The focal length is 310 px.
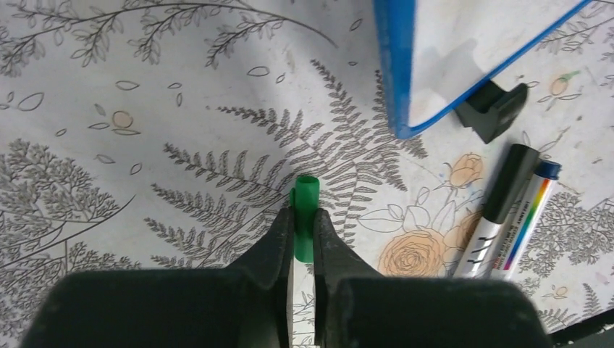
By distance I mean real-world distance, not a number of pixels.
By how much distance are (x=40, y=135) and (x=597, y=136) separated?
0.862 feet

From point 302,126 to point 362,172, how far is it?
3.7 centimetres

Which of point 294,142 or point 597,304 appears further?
point 597,304

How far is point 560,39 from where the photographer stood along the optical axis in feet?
0.457

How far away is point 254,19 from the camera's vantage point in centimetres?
11.9

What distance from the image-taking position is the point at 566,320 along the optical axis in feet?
0.710

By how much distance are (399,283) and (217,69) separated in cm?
11.5

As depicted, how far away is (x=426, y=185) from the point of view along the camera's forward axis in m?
0.158

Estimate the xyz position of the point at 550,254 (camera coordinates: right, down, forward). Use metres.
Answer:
(0.149, 0.047, 0.190)

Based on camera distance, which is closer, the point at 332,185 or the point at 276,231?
the point at 276,231

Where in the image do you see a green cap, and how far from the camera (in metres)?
(306, 190), 0.137 metres

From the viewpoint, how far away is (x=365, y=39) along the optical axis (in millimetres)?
127

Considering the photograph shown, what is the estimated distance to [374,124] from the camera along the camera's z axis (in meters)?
0.142

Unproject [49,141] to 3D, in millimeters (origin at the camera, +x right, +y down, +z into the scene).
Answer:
(-105, -15, 124)

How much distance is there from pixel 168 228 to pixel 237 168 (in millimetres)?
45

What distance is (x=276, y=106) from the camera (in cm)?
13.2

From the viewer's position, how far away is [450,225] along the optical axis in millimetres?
170

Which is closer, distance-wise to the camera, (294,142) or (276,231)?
(276,231)
